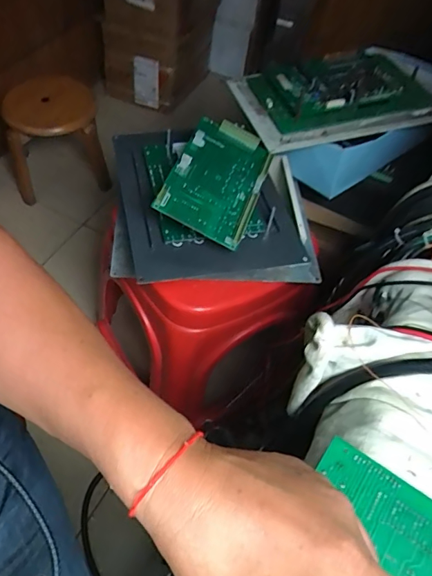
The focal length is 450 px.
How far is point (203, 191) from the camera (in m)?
0.598
